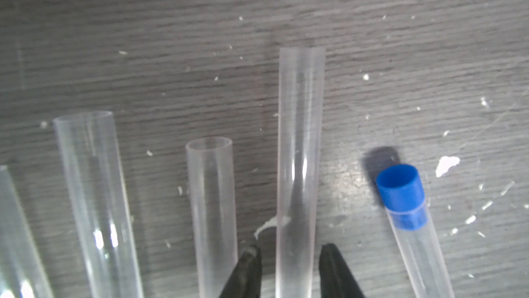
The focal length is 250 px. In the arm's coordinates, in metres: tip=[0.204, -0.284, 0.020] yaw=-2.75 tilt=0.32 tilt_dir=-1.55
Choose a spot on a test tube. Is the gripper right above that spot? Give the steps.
Test tube: pixel (300, 62)
Going straight down, the gripper lands at: (281, 250)
Offset right in the picture ≈ 0.008 m
Offset up in the picture ≈ 0.070 m
Picture right, in the arm's axes = (cos(yaw), sin(yaw)) = (cos(-2.75), sin(-2.75)) = (-0.924, -0.382)
Picture up, in the arm's axes = (-sin(yaw), cos(yaw)) = (0.382, -0.924)
Move = offset right · picture right + offset up · picture up = 0.008 · (-0.924, -0.382) + 0.070 · (0.382, -0.924) = (0.019, -0.068) m
New position = tip + move = (0.204, -0.284) + (0.019, -0.068) = (0.223, -0.352) m
Length of the move = √(0.019² + (-0.068)²) = 0.071 m
Lined up (within 0.02 m)? 0.071 ≥ 0.02, so no
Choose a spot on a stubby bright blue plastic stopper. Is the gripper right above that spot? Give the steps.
Stubby bright blue plastic stopper: pixel (398, 181)
Going straight down, the gripper lands at: (281, 250)
Offset right in the picture ≈ 0.043 m
Offset up in the picture ≈ 0.029 m
Picture right, in the arm's axes = (cos(yaw), sin(yaw)) = (cos(-2.75), sin(-2.75)) = (-0.924, -0.382)
Picture up, in the arm's axes = (-sin(yaw), cos(yaw)) = (0.382, -0.924)
Move = offset right · picture right + offset up · picture up = 0.043 · (-0.924, -0.382) + 0.029 · (0.382, -0.924) = (-0.029, -0.043) m
New position = tip + move = (0.204, -0.284) + (-0.029, -0.043) = (0.175, -0.327) m
Length of the move = √((-0.029)² + (-0.043)²) = 0.052 m
Lined up (within 0.02 m)? 0.052 ≥ 0.02, so no
